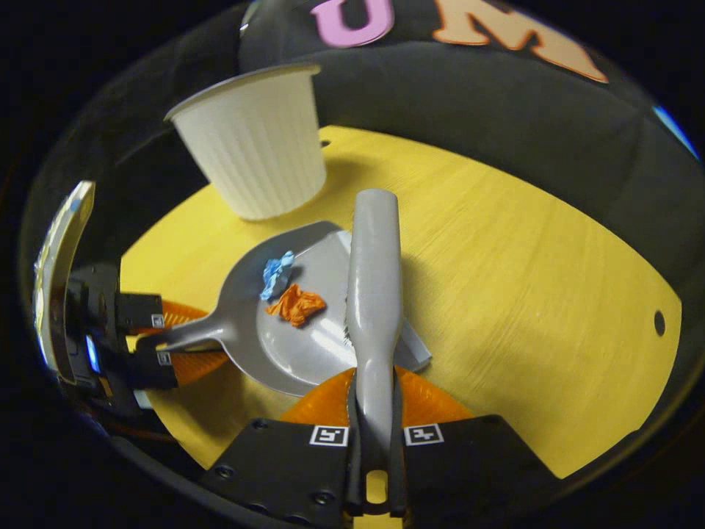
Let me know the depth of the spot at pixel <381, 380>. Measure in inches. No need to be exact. 4 inches
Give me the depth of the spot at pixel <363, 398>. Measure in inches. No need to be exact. 4 inches
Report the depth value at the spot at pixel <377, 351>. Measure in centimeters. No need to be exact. 11 centimeters
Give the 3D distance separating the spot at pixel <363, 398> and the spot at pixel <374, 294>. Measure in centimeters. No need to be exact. 6 centimeters
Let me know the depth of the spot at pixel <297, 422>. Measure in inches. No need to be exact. 3 inches
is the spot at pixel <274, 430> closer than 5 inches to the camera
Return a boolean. true
